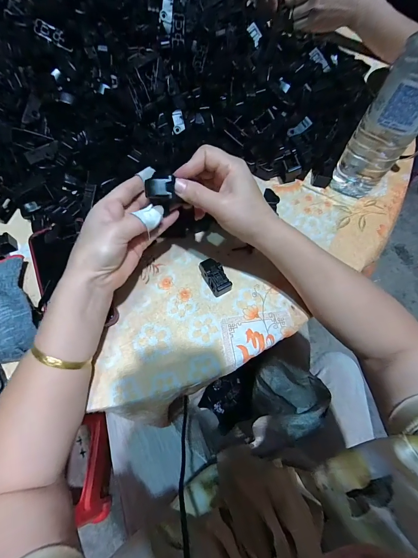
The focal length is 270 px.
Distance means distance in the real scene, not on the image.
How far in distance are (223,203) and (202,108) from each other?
0.241 metres

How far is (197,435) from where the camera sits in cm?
50.8

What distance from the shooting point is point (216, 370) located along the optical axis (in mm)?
303

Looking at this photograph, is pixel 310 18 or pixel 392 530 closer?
pixel 392 530

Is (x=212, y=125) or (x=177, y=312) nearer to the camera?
(x=177, y=312)

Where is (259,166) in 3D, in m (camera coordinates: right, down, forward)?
(0.073, -0.163, 0.406)

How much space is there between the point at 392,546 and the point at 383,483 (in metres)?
0.050

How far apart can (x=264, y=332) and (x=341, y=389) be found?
34.1 cm

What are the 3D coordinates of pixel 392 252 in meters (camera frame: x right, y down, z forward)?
(0.846, -0.119, 1.288)

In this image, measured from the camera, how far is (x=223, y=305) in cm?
33.2

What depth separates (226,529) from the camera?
10.13 inches

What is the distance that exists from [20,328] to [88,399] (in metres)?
0.106

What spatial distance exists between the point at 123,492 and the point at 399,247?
1.425m

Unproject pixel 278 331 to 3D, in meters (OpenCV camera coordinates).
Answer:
(0.081, 0.062, 0.320)

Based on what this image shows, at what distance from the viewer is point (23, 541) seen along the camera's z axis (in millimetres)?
204

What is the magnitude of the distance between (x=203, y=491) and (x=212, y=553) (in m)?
0.139

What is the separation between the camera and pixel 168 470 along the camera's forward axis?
450 millimetres

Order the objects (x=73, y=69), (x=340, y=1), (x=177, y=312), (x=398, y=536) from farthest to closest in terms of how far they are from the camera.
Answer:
(x=340, y=1)
(x=73, y=69)
(x=177, y=312)
(x=398, y=536)

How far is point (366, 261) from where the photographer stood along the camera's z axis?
37.2cm

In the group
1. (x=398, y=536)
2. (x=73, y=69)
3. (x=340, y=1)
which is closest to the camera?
(x=398, y=536)

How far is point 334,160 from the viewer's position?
1.301 ft

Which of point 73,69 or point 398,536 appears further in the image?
point 73,69

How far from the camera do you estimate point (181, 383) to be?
0.968ft
